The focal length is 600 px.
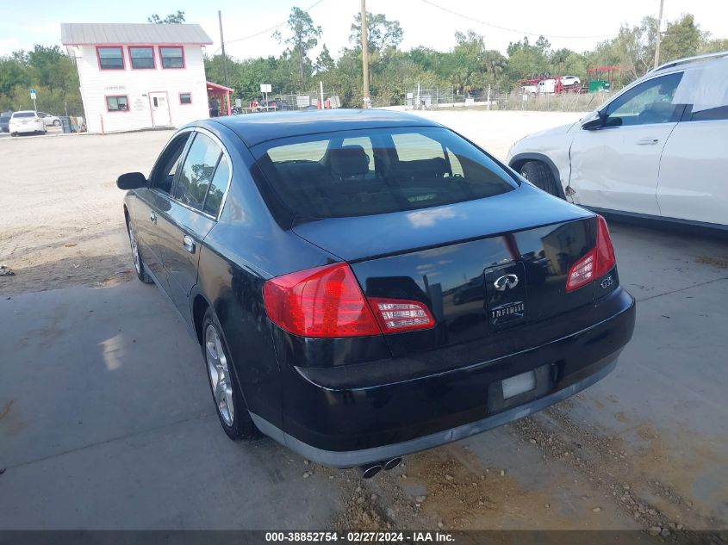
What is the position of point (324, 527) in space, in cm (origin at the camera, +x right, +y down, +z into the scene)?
(-17, 109, 257)

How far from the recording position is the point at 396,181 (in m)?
3.14

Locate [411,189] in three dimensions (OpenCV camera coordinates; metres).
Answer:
(0.24, -0.42, 3.04)

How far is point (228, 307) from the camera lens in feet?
9.04

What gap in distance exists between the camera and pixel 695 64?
573 centimetres

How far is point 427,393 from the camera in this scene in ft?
7.48

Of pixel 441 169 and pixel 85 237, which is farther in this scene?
pixel 85 237

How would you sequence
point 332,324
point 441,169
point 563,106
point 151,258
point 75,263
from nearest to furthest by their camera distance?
point 332,324 → point 441,169 → point 151,258 → point 75,263 → point 563,106

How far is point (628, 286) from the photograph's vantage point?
5133 mm

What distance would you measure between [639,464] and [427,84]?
204 feet

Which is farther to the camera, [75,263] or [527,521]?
[75,263]

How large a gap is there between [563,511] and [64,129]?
147 ft

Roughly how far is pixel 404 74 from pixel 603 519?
228 ft

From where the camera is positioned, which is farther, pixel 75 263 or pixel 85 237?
pixel 85 237

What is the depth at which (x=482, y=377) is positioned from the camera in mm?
2367

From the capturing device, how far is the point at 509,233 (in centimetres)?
248

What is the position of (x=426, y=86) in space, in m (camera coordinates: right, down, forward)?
(6.38, -18.88, 60.97)

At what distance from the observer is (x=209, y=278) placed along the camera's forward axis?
2996mm

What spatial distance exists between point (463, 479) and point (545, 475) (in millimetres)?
382

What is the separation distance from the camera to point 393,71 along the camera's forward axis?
69.8 metres

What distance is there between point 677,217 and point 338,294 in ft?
15.5

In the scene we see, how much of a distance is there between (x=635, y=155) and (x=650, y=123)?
337 millimetres

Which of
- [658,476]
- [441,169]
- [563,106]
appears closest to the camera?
[658,476]
